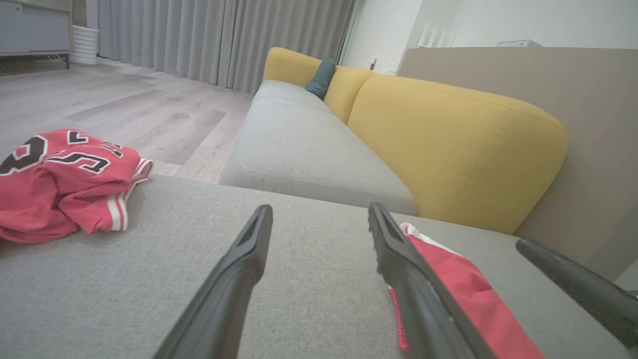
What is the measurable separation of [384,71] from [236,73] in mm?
2259

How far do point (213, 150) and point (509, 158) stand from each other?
1.391 m

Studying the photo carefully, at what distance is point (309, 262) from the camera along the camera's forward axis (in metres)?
0.300

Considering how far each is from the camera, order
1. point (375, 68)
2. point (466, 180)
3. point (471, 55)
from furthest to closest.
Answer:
point (375, 68) → point (471, 55) → point (466, 180)

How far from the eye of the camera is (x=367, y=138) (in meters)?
1.273

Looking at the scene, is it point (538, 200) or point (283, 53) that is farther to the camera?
point (283, 53)

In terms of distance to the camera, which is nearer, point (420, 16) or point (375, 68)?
point (420, 16)

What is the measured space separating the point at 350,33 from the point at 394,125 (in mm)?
2689

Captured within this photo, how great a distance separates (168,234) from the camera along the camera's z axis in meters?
0.283

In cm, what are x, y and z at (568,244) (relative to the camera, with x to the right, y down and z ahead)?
(69.4, 15.0, 64.3)

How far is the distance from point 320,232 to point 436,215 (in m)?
0.501

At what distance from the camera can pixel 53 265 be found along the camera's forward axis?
0.213 m

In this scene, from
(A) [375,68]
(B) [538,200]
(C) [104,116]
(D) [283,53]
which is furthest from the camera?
(D) [283,53]

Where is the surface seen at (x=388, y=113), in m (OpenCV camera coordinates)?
(0.316, -0.351, 1.106)

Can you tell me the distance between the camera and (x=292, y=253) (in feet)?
1.005

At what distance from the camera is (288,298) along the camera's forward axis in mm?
248

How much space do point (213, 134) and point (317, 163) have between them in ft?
4.069

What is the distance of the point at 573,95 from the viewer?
27.10 inches

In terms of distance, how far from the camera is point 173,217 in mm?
312

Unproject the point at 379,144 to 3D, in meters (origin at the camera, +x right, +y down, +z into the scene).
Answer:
(0.279, -0.215, 1.134)

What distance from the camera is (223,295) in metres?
0.065

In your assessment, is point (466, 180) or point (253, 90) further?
point (253, 90)

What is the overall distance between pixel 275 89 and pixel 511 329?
1966mm
